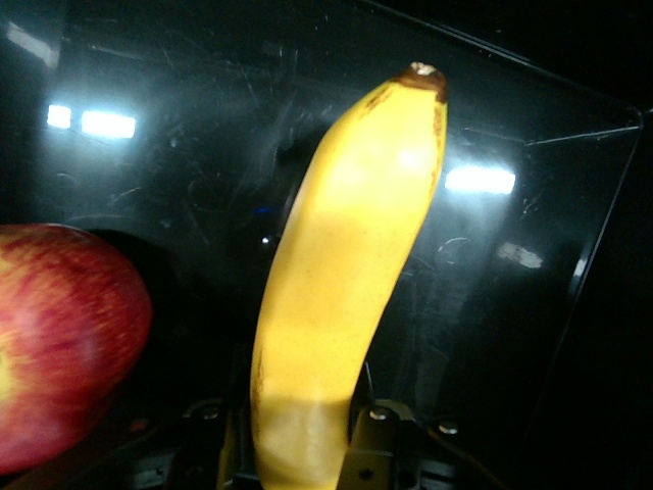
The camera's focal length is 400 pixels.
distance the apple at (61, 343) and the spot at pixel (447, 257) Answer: Approx. 14.8 cm
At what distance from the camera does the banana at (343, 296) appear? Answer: Approx. 10.8 cm
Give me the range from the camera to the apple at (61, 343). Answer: Approx. 10.7 cm
